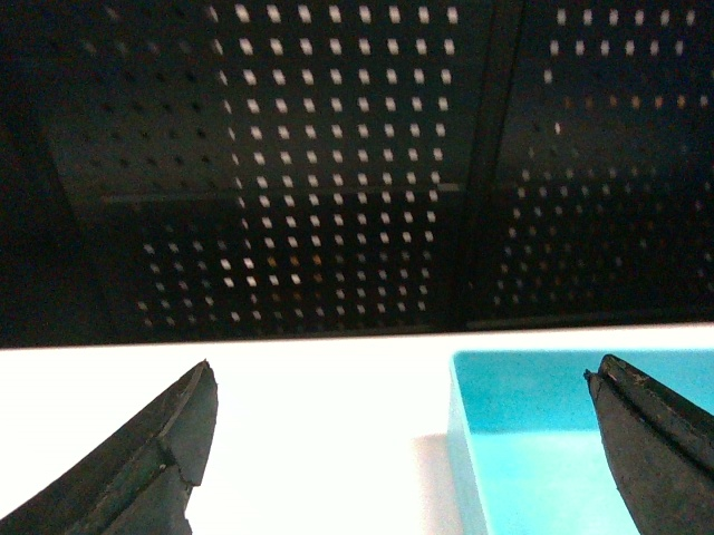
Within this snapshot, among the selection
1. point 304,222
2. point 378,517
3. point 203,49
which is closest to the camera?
point 378,517

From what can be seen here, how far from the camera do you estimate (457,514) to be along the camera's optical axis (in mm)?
359

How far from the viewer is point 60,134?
23.75 inches

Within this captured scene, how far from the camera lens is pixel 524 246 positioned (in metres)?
0.81

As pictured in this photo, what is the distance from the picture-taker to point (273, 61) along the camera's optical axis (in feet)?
1.90

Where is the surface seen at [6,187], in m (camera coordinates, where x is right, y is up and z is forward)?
(-0.512, 0.129, 0.637)

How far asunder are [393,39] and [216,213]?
356 mm

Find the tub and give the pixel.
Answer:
(536, 447)

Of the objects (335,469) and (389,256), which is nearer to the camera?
(335,469)

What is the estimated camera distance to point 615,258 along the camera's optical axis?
84.5 cm

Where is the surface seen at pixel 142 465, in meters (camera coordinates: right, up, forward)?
(-0.036, -0.030, 0.072)

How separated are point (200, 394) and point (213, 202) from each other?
64.3 centimetres

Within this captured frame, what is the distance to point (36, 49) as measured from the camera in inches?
21.44

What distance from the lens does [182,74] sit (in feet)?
1.89

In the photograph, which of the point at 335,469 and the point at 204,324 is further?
the point at 204,324

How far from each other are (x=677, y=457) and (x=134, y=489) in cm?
8.9

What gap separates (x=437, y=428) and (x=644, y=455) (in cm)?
34.8

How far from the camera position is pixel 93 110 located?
1.937 ft
